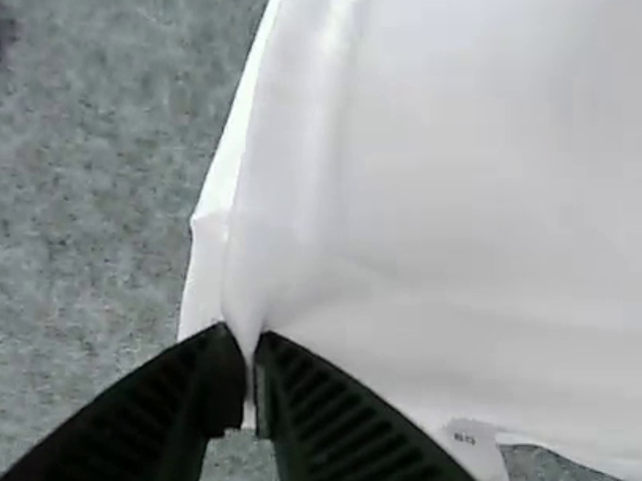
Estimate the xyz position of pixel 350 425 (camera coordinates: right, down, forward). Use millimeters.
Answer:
(4, 25, 100)

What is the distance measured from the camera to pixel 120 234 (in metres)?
0.19

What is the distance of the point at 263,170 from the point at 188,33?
0.127ft

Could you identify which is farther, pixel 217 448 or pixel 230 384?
pixel 217 448

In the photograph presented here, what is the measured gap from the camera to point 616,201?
173 millimetres

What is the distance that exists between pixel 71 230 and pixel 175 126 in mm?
41

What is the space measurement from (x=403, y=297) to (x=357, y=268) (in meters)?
0.01

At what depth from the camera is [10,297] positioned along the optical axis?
0.637 feet

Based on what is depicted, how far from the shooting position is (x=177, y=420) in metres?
0.10

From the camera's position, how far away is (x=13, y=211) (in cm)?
18.4

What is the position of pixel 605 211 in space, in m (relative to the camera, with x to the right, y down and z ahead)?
(0.067, -0.007, 0.174)

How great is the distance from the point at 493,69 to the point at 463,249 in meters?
0.04

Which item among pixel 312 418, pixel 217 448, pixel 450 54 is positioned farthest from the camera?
pixel 217 448

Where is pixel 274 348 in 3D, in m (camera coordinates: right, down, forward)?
(-0.008, 0.018, 0.120)

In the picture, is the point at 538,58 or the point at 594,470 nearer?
the point at 538,58

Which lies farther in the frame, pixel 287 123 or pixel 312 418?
pixel 287 123

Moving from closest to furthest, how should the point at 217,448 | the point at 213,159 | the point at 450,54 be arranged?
the point at 450,54
the point at 213,159
the point at 217,448

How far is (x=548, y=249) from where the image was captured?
17.5cm

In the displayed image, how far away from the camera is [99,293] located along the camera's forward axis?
19.4cm

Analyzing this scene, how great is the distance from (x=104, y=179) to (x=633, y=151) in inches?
5.05

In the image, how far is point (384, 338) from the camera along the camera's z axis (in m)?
0.18

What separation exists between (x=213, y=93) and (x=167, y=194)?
0.097ft

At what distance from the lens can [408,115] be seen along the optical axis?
0.530ft
